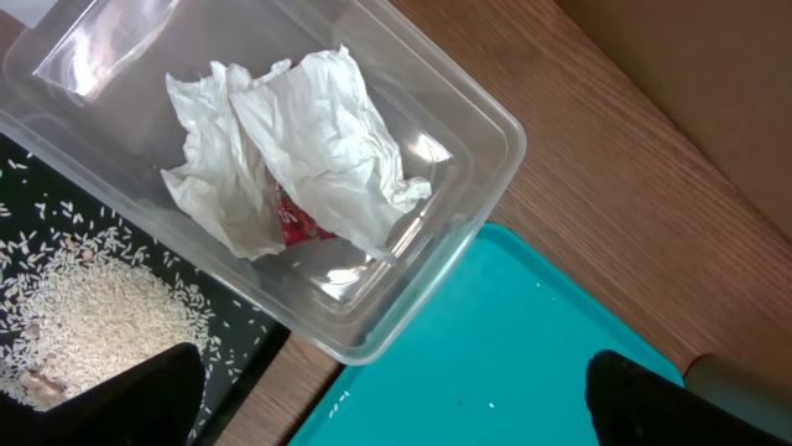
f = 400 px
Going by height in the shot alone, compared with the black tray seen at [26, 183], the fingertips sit lower.
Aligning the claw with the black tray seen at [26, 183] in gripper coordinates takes 27 cm left and 3 cm down.
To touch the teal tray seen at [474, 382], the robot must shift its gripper 7 cm right, 21 cm down and 19 cm forward.
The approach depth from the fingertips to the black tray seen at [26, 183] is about 20 cm.
